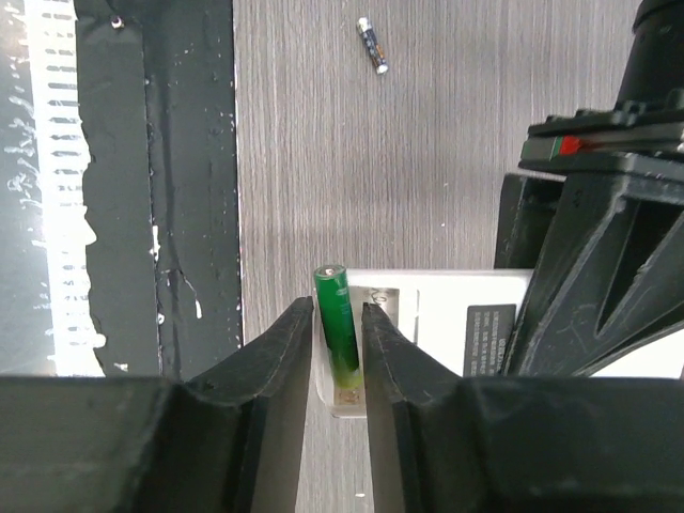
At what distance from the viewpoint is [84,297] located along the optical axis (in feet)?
0.95

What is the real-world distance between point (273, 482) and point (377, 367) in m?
0.03

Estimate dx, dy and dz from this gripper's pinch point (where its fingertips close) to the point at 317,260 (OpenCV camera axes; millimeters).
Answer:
(-18, -15, 187)

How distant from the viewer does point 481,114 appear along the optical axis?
1.185ft

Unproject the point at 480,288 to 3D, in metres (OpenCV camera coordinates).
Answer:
(0.046, 0.011, 0.139)

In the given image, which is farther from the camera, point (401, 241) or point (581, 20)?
point (581, 20)

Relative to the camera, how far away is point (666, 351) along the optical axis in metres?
0.15

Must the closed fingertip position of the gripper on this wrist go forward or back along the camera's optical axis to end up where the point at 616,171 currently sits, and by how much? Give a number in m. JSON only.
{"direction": "back", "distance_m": 0.041}

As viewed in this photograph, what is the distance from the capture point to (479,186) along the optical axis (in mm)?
368

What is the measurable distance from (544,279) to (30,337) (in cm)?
32.2

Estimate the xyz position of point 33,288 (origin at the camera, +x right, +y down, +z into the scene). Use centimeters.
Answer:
(-21.1, 2.2, 28.2)

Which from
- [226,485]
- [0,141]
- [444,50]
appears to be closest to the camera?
[226,485]

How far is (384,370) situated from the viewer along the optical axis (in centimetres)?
8.3

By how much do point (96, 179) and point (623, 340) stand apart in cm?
31.1

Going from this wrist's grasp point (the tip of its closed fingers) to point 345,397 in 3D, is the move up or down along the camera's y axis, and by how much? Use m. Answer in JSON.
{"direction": "down", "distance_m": 0.032}

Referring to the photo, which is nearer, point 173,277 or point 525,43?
point 173,277

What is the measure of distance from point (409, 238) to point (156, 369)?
224mm

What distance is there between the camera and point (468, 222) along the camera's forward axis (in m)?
0.37

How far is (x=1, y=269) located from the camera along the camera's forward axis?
0.904 ft

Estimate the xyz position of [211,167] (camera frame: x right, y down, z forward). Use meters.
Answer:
(-0.097, -0.065, 0.306)

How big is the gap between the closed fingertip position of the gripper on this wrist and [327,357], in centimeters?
1.8

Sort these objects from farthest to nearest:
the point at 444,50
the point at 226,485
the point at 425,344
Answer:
the point at 444,50 → the point at 425,344 → the point at 226,485

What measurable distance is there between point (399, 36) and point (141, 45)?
192mm

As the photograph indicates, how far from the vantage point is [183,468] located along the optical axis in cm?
4.2

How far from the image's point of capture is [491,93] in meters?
0.36

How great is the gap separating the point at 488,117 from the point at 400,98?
8.4 centimetres

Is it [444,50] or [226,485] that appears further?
[444,50]
